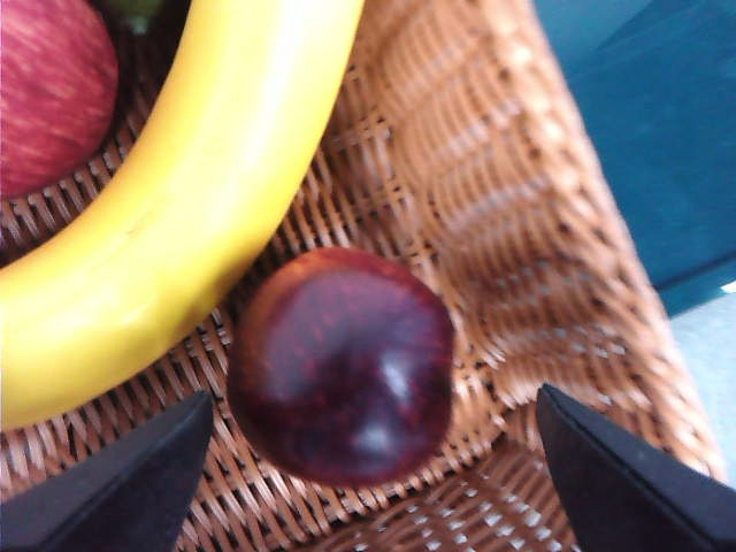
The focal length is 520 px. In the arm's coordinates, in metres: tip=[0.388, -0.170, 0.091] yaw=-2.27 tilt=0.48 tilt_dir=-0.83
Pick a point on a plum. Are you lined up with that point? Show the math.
Plum: at (343, 363)
Going straight down, the gripper lands at: (380, 402)
Offset right in the picture ≈ -0.008 m
Offset up in the picture ≈ 0.010 m
Picture right, in the arm's axes = (cos(yaw), sin(yaw)) = (cos(-2.27), sin(-2.27)) = (-0.644, -0.765)
Picture up, in the arm's axes = (-sin(yaw), cos(yaw)) = (0.765, -0.644)
Move = offset right × picture right + offset up × picture up = -0.008 × (-0.644, -0.765) + 0.010 × (0.765, -0.644) = (0.013, 0.000) m
Goal = tip + move = (0.388, -0.170) + (0.013, 0.000) = (0.401, -0.170) m
Distance to move = √(0.013² + 0.000²) = 0.013 m
Lined up (within 0.02 m)? 0.013 < 0.02, so yes
